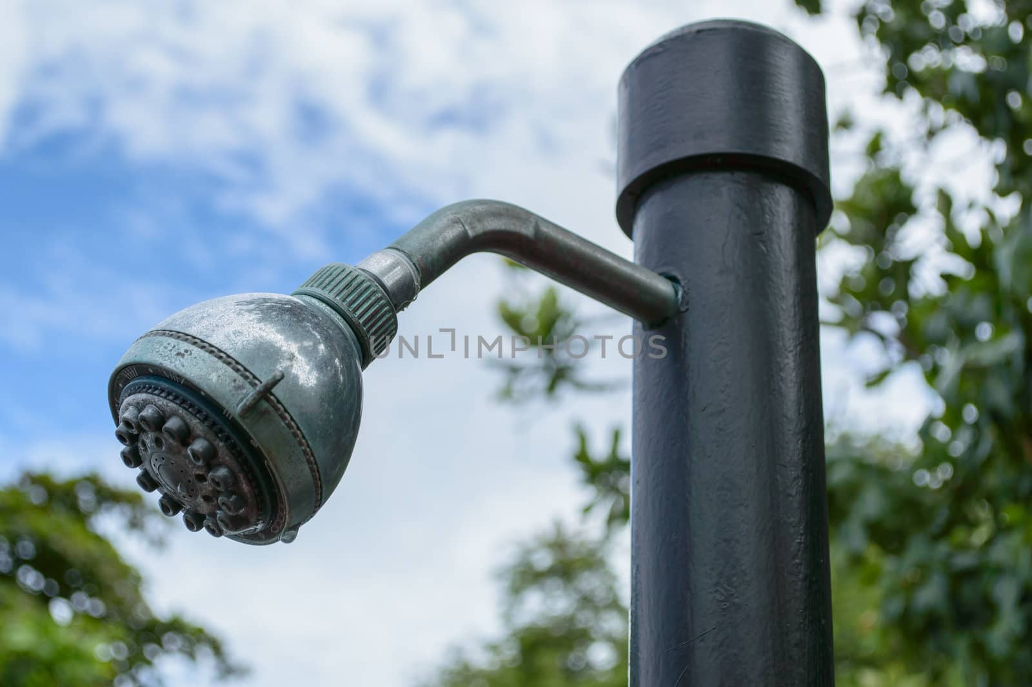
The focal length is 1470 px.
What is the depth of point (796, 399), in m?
0.531
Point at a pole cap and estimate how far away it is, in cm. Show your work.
Location: (722, 111)
Opposite edges: (620, 117), (825, 106)
Apparent span = √((825 − 620)² + (117 − 106)²) = 205 px
True span ≈ 7.8 cm
Distance from the camera = focal length × true span / apparent span = 1470 × 7.8 / 205 = 55.9 cm
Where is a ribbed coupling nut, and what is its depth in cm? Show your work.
Location: (355, 305)
Opposite edges: (320, 268), (390, 341)
Apparent span = √((390 − 320)² + (341 − 268)²) = 101 px
True span ≈ 3.4 cm
Distance from the camera = focal length × true span / apparent span = 1470 × 3.4 / 101 = 49.5 cm
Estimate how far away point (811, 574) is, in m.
0.510
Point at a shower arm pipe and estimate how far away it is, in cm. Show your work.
Location: (524, 250)
Opposite edges: (359, 263), (678, 287)
Apparent span = √((678 − 359)² + (287 − 263)²) = 320 px
True span ≈ 11.3 cm
Distance from the camera = focal length × true span / apparent span = 1470 × 11.3 / 320 = 51.9 cm
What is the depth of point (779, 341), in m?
0.533
